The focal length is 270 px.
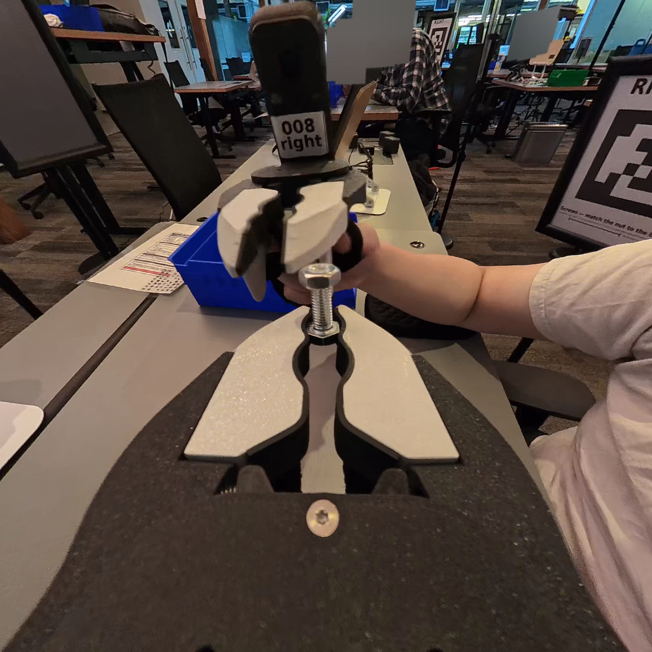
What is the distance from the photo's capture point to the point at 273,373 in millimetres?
87

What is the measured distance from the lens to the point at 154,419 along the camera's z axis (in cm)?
7.1

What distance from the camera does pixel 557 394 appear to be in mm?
483

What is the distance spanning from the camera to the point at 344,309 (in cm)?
12.1

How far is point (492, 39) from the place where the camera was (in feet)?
4.258

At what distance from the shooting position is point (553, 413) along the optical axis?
0.460 m

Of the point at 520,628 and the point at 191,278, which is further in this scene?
the point at 191,278

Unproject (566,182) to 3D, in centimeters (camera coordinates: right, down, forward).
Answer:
(52.1, -31.1, 59.2)

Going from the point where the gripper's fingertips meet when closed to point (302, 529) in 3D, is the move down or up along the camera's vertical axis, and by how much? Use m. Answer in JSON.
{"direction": "down", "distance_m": 0.044}

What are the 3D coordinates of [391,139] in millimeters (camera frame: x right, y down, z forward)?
(313, -887, 1303)

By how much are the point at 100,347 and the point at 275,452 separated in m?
0.499

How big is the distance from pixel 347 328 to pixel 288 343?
2.5cm

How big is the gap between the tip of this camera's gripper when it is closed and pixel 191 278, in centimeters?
37.3

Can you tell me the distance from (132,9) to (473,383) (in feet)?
26.975

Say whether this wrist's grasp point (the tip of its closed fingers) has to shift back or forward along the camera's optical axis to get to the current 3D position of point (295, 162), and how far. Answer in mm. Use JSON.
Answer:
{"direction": "forward", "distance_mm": 74}

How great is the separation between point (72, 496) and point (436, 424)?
389 mm

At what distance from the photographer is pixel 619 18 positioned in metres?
3.838

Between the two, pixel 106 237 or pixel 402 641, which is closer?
pixel 402 641

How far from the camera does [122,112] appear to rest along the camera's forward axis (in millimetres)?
891

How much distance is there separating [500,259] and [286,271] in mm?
2183

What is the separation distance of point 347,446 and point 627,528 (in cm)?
33.5

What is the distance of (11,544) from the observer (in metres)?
0.255

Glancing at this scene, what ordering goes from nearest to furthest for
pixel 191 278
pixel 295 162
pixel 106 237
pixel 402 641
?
pixel 402 641, pixel 295 162, pixel 191 278, pixel 106 237

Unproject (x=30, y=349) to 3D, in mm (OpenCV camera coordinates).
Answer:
(-463, 36, 429)

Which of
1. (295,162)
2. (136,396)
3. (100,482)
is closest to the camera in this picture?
(295,162)

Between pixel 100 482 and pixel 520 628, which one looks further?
pixel 100 482

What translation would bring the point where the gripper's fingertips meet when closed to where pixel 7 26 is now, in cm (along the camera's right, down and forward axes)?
(-64.0, -59.5, 40.6)
